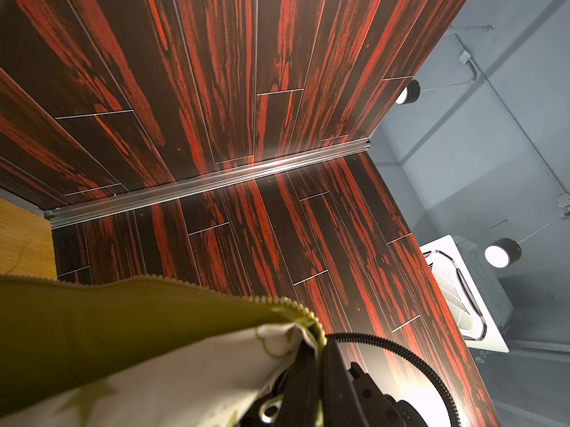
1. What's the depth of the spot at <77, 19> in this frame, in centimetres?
Looks like 33.7 cm.
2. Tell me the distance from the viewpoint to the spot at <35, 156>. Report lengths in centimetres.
Its depth is about 50.5 cm.
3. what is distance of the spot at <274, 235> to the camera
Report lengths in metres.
Somewhere near 0.734 m.
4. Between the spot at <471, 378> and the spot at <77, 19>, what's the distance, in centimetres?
About 112.2 cm apart.
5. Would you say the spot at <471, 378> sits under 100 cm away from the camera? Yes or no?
yes
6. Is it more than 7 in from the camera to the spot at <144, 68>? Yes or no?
yes
